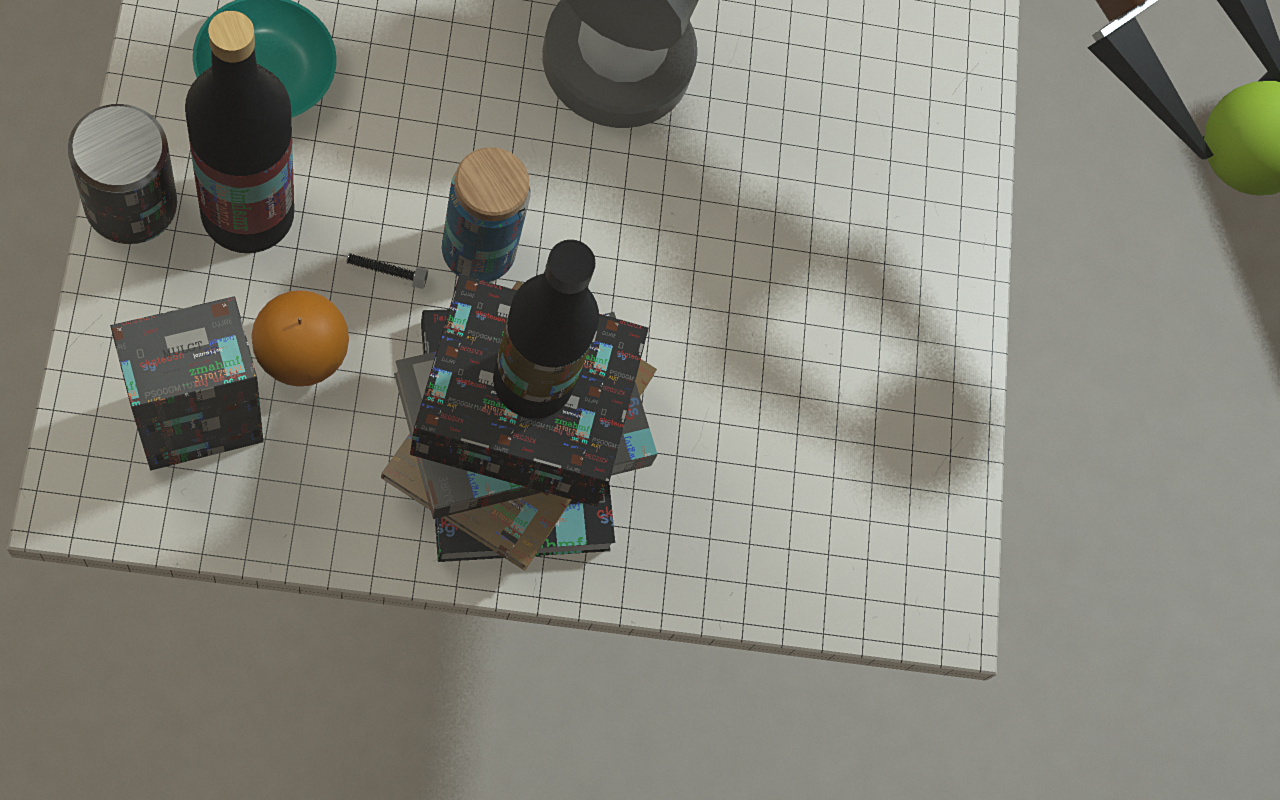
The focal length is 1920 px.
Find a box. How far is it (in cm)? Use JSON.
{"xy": [190, 382], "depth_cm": 135.5}
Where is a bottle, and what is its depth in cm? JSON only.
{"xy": [548, 334], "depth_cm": 125.9}
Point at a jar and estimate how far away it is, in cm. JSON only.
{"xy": [485, 214], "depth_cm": 145.5}
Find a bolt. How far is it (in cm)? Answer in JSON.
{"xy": [391, 270], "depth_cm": 156.5}
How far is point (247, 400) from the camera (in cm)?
140.6
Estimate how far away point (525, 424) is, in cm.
140.3
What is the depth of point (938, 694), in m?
2.444
